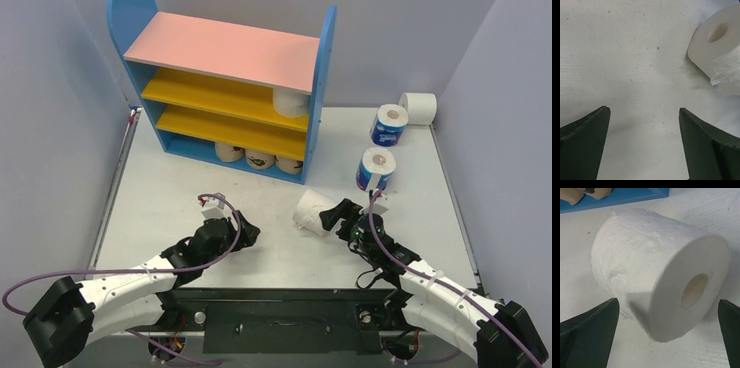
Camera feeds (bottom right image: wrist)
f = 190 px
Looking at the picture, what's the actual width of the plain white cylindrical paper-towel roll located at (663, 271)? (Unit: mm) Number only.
93
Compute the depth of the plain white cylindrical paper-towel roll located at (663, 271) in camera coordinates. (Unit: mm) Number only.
128
